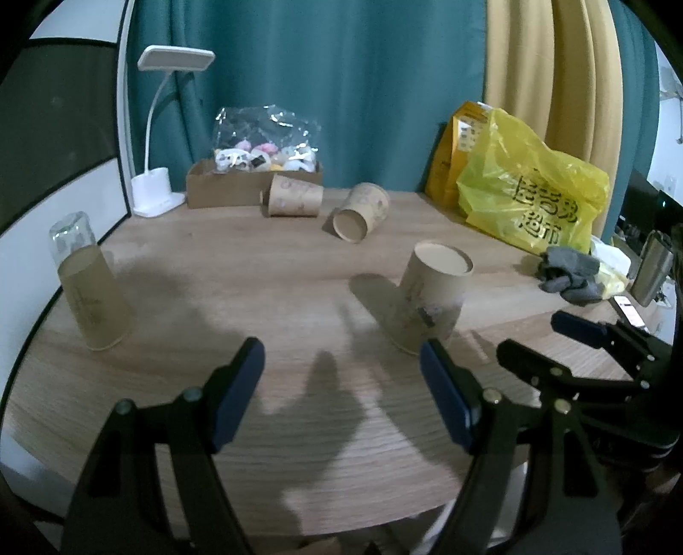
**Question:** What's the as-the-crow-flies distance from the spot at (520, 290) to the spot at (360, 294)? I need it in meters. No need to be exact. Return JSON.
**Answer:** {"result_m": 0.24}

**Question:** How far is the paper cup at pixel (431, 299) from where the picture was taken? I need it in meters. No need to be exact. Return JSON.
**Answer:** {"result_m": 0.19}

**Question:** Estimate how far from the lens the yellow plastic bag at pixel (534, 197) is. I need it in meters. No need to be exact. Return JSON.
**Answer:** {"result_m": 0.39}

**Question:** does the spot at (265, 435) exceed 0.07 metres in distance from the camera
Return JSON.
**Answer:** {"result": true}

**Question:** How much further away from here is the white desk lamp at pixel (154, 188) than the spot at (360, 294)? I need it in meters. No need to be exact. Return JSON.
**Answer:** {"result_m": 0.12}

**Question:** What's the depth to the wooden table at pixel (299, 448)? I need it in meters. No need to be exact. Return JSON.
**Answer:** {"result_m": 0.14}

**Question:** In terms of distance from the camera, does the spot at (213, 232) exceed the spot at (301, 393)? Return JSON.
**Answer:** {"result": true}

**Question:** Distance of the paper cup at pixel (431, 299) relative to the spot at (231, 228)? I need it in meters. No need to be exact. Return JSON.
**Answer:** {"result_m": 0.31}

